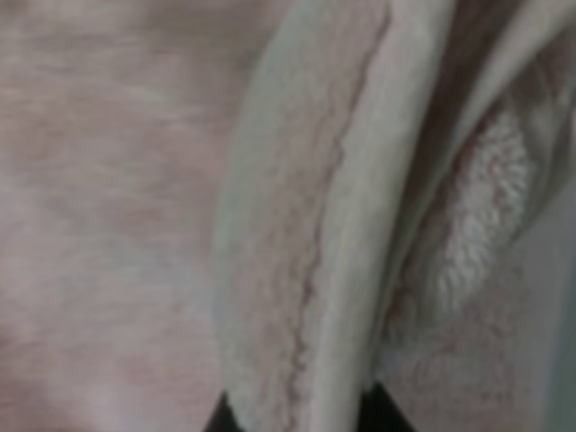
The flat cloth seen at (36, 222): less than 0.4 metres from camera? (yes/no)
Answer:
Yes.
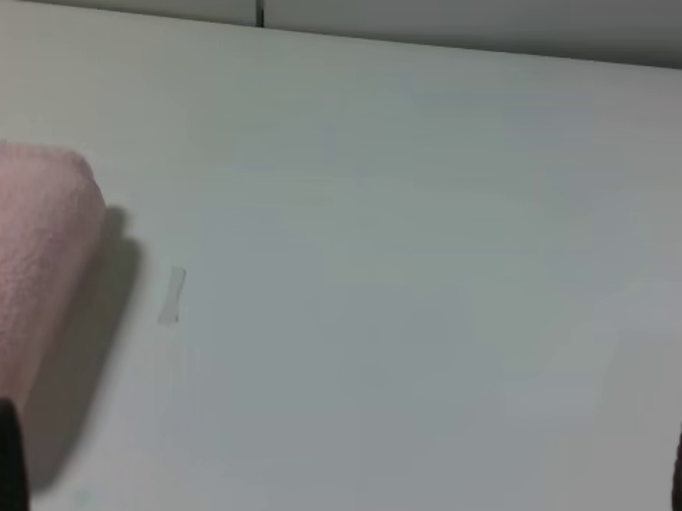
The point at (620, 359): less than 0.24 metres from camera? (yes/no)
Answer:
No.
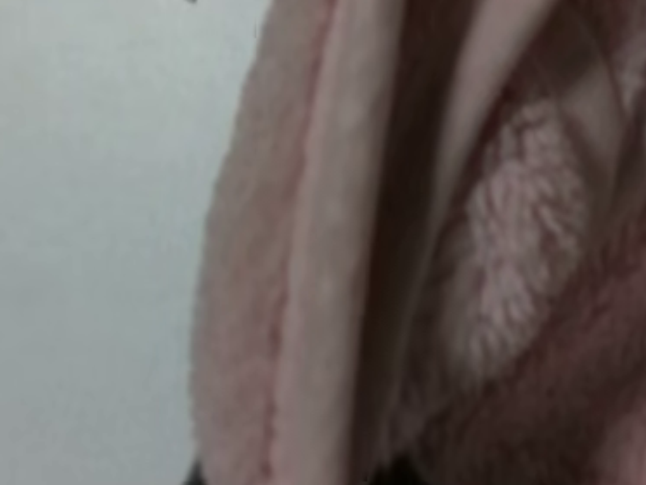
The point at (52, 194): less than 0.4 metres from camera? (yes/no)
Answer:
Yes.
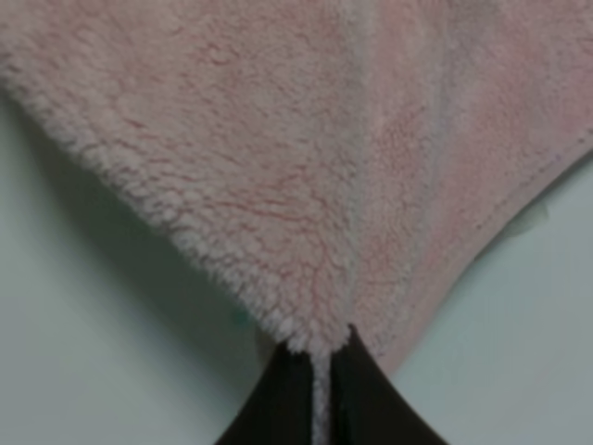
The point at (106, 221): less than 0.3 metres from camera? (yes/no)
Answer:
Yes.
